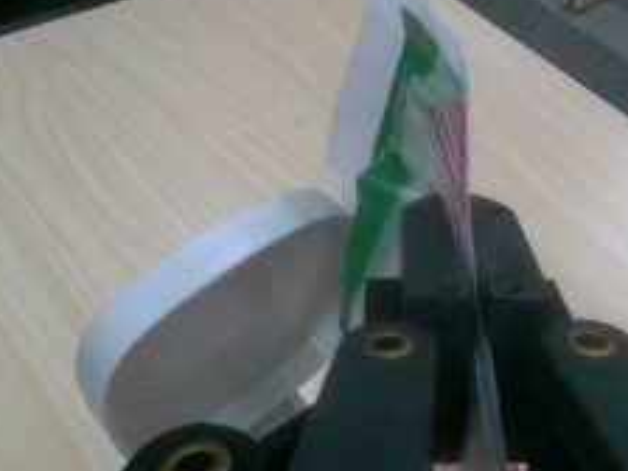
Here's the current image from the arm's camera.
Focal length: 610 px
i need the depth for the white container @ 208,315
(Unit: meters) Leave out the unit.
0.137

Tell me the distance between the white container @ 208,315 and the spot at pixel 441,178. (Unit: meters) Leave out the unit.
0.061

So is the spot at pixel 82,365 further from the camera than 0.06 m, would you say?
yes

